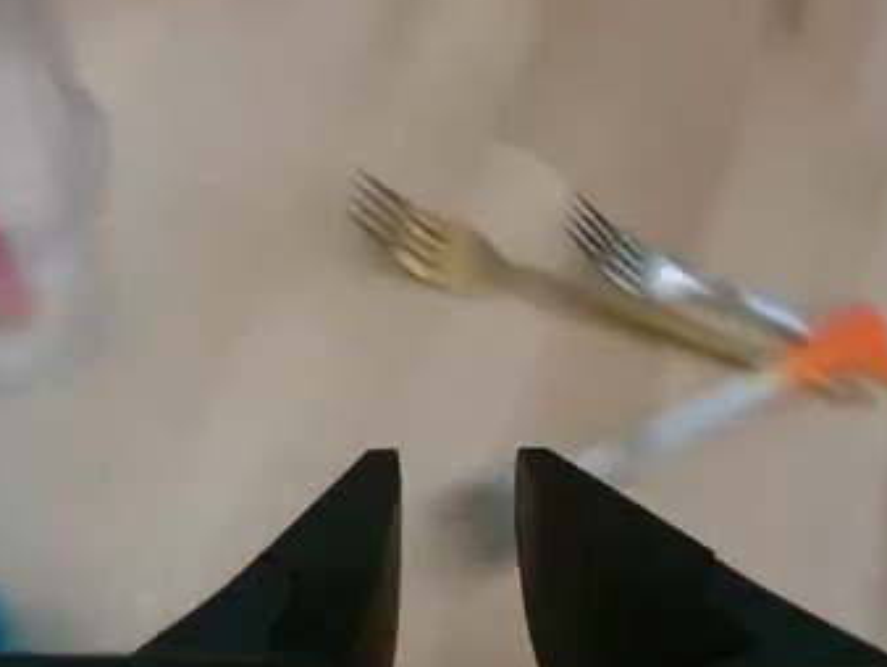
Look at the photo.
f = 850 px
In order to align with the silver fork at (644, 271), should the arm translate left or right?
Right
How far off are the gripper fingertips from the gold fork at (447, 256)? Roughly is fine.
22 centimeters
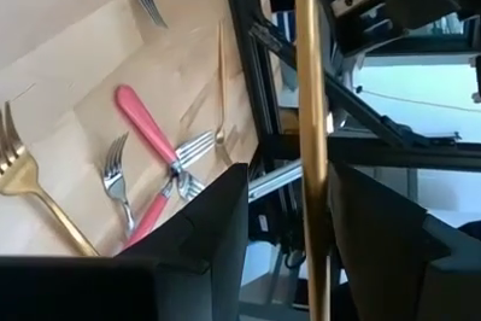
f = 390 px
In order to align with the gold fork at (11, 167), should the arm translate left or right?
Left
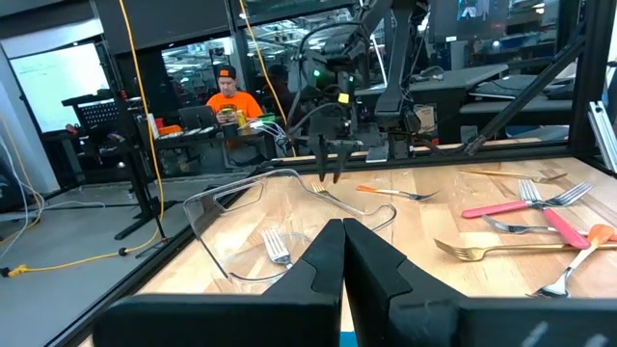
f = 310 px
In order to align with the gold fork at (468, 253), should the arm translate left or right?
Right
